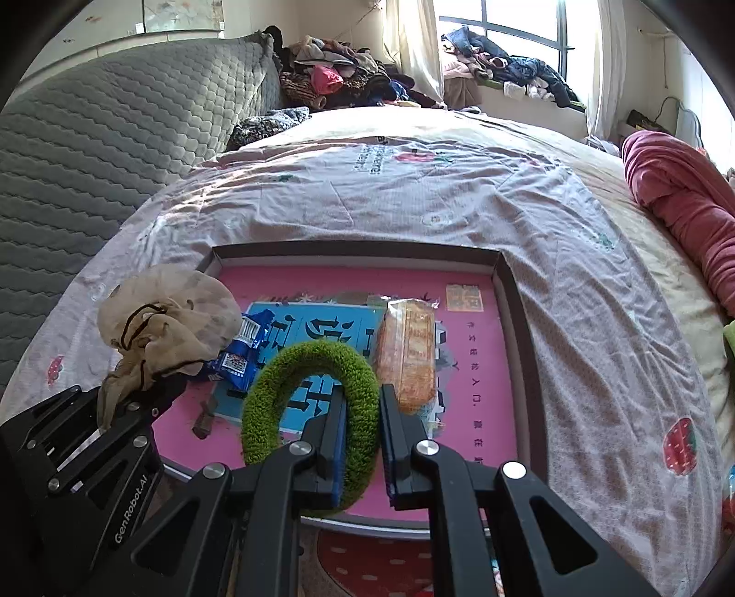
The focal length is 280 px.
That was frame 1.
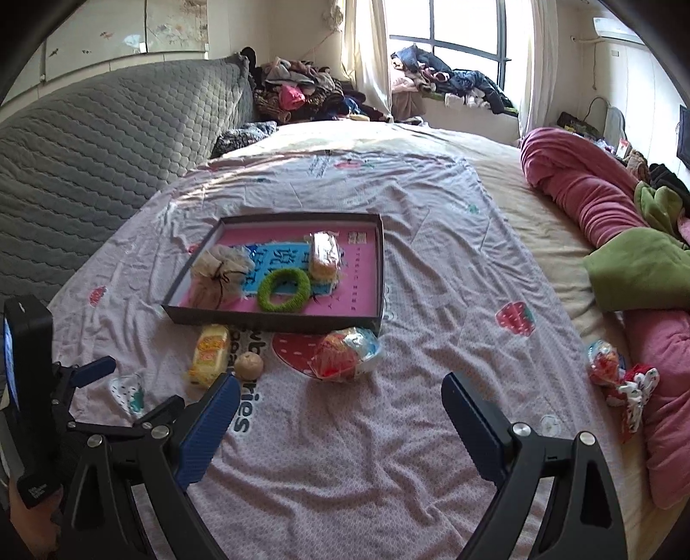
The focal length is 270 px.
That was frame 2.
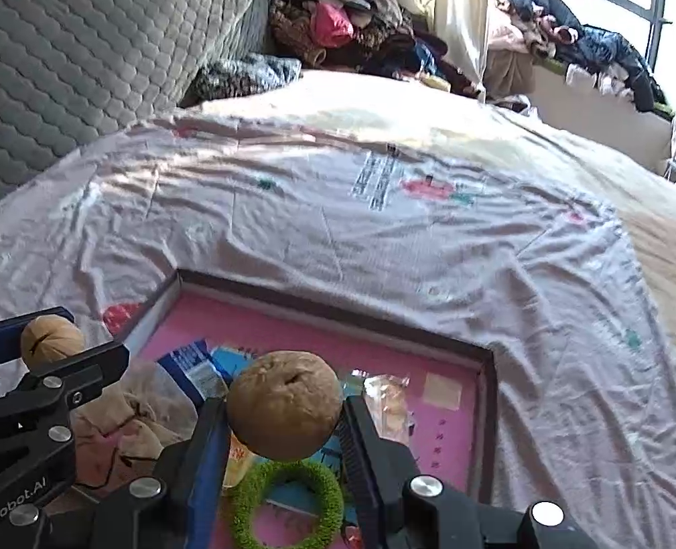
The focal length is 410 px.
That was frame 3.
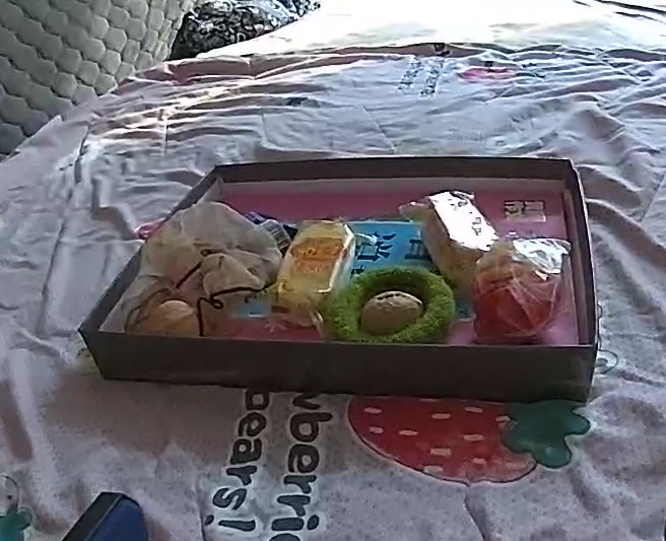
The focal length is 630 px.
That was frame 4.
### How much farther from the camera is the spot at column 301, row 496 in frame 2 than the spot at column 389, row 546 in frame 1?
0.051m

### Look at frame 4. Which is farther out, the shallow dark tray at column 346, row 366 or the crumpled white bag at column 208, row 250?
the crumpled white bag

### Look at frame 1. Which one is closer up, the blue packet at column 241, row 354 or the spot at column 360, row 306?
the blue packet at column 241, row 354

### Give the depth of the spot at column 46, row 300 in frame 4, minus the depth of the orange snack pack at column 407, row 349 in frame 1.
0.279m

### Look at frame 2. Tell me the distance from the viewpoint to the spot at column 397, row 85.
1.795m

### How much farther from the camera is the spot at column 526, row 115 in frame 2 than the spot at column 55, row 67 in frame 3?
1.046m

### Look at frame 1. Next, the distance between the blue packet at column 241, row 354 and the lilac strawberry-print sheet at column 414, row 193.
0.300m

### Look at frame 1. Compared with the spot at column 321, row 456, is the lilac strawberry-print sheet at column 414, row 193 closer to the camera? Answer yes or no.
no

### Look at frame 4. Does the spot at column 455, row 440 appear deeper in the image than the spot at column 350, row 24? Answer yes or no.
no

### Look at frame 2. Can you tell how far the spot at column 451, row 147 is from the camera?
0.932m

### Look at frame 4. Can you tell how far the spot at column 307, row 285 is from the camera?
0.371m

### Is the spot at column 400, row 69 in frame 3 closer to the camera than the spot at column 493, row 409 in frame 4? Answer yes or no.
no

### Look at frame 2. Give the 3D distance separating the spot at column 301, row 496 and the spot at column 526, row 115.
3.111m

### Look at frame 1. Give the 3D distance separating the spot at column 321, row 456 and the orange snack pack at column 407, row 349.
0.115m

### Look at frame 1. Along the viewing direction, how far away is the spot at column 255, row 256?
0.281m

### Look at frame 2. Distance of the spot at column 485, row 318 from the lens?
0.308m

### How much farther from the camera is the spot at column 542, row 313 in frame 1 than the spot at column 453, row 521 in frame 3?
0.150m

